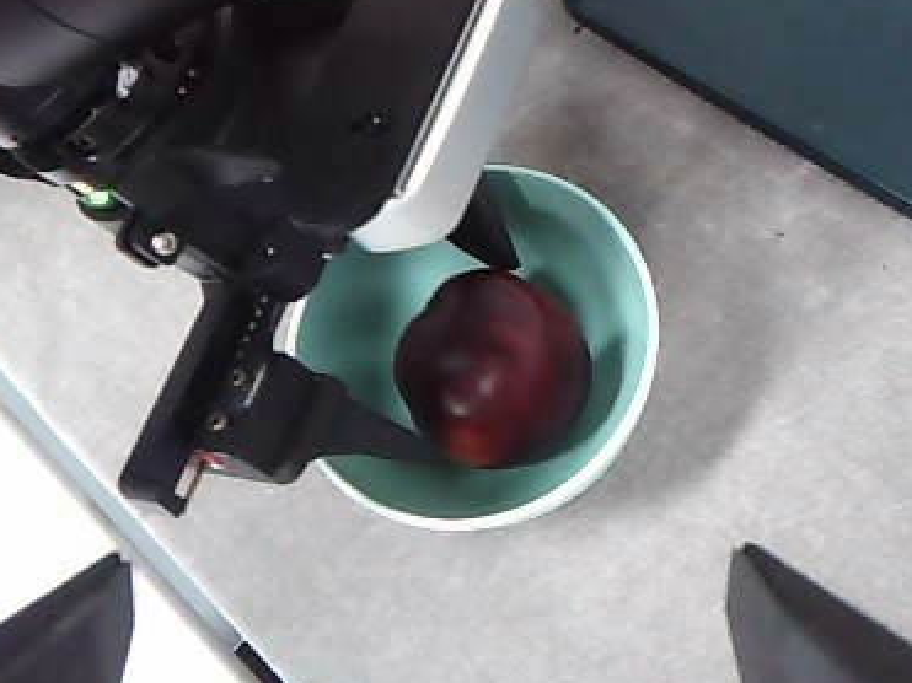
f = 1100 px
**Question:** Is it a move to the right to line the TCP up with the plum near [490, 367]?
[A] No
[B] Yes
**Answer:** B

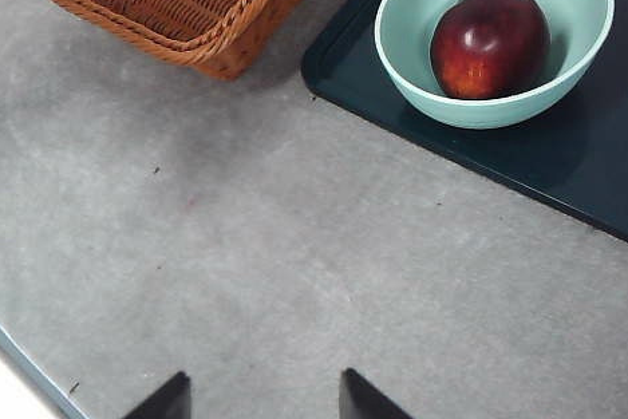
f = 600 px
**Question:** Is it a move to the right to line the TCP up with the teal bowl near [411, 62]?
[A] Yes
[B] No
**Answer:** A

